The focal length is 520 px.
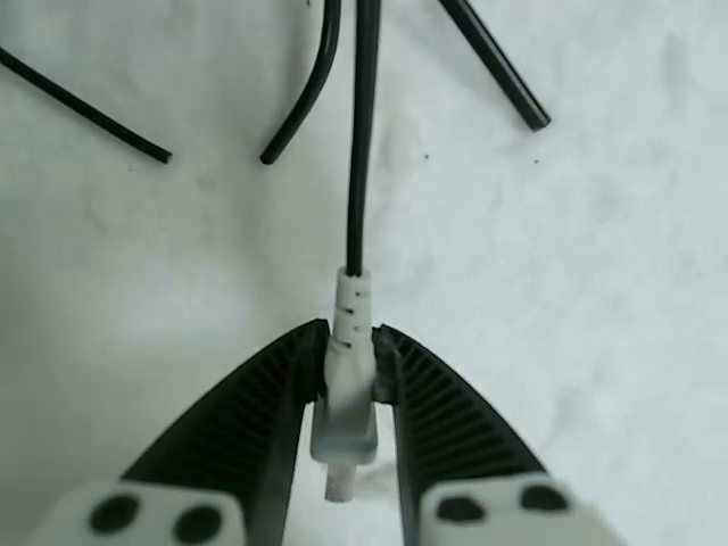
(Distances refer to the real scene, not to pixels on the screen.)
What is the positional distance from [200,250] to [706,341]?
0.479ft

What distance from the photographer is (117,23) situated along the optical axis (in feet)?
0.428

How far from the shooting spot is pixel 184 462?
0.277 feet

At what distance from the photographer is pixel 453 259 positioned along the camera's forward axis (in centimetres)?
14.4

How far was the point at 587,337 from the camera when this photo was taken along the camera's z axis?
14.9cm

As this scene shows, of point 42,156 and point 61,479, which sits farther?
point 61,479

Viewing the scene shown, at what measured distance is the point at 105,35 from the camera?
131 mm

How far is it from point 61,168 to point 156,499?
4.06 inches

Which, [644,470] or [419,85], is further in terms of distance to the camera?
[644,470]

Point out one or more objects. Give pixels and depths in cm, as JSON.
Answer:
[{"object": "white two-prong plug", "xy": [347, 398], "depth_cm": 11.7}]

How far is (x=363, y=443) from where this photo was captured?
119 mm

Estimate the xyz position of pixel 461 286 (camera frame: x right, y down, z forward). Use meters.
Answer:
(0.029, 0.006, 0.146)

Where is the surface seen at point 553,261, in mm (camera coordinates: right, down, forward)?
(54, -1, 143)

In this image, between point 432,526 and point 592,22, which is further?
point 592,22

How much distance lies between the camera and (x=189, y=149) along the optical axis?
13.8cm

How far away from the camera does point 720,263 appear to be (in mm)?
142

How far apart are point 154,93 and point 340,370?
86 mm

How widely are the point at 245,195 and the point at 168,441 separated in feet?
0.235
